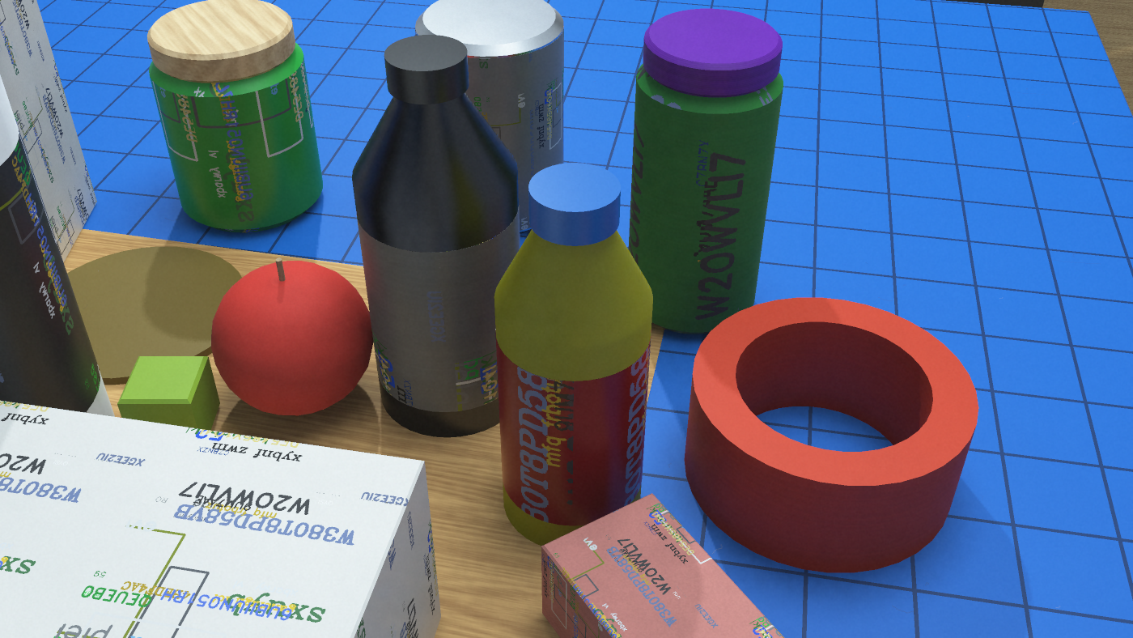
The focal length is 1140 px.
[request] Distance of the bottle at (x=435, y=241) from the lens? Answer in inches. Write numbers in words.
[reply] seventeen inches
[request] From this vantage point, how far off is pixel (x=247, y=189)? Answer in inches. Write numbers in words.
[reply] twenty-three inches
[request] If you measured straight from the bottle at (x=435, y=241) to the cube at (x=171, y=392) with a ruler, what would you get? Answer in inches. Write numbers in words.
[reply] five inches
[request] Determine whether pixel (x=350, y=53) is positioned farther from the camera than the coaster at (x=150, y=304).
[reply] yes
[request] Can you tell if pixel (x=606, y=222) is closer to the camera than the cube at (x=171, y=392)?
[reply] yes
